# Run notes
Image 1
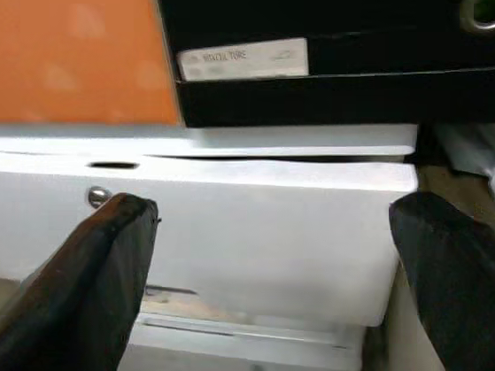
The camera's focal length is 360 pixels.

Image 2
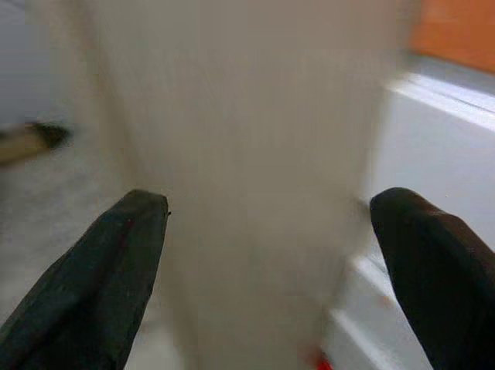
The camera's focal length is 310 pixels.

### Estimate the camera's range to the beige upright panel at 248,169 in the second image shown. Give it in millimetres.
252 mm

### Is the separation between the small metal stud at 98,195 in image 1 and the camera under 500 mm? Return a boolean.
true

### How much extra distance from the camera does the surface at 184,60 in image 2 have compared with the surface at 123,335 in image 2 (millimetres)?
107 mm

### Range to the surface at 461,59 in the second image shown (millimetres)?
233 mm

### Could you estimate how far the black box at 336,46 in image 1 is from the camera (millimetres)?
167 mm

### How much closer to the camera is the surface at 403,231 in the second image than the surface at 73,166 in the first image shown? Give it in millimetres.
157 mm

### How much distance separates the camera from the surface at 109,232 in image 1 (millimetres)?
70 mm

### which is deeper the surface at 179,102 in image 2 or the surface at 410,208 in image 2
the surface at 179,102 in image 2

